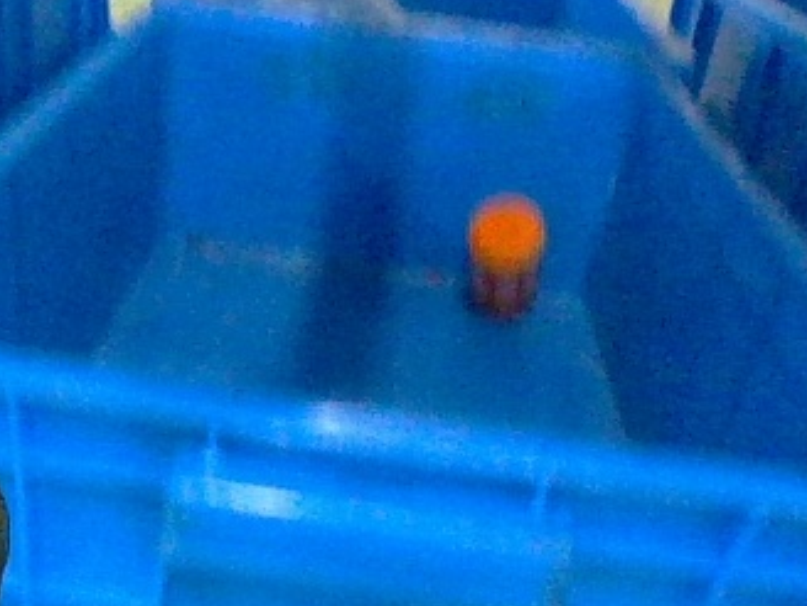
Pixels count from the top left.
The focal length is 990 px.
[INFO] the orange cap near <508, 237>_width: 46mm
